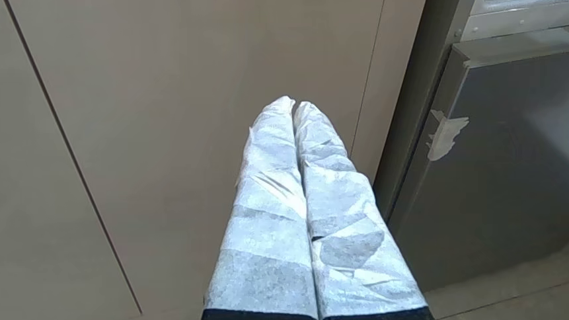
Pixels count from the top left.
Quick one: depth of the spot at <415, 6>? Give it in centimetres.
60.0

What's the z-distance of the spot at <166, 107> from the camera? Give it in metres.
0.592

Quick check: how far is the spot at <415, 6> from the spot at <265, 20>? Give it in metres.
0.213

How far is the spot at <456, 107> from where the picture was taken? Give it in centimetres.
65.7

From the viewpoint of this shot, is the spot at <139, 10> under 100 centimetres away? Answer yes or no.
Yes

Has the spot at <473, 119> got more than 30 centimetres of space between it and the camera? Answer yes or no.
Yes

